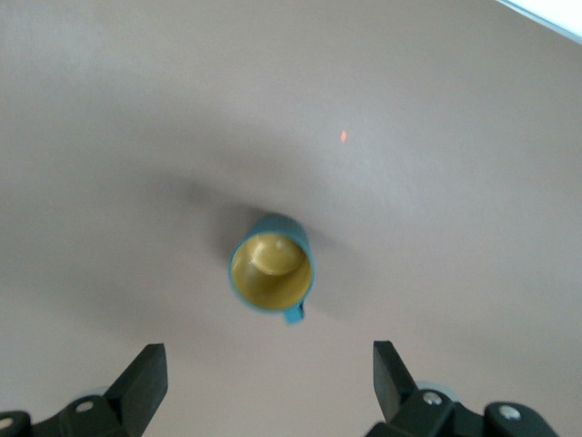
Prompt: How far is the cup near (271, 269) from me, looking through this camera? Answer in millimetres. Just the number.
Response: 417

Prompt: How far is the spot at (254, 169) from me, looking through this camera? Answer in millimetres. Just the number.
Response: 396

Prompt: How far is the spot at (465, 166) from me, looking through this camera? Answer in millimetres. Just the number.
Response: 391

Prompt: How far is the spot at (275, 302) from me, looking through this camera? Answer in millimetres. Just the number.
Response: 365

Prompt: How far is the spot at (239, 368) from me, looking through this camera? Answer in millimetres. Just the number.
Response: 445

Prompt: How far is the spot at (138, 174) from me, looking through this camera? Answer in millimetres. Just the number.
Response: 400

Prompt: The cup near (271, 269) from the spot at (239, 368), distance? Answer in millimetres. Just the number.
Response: 138

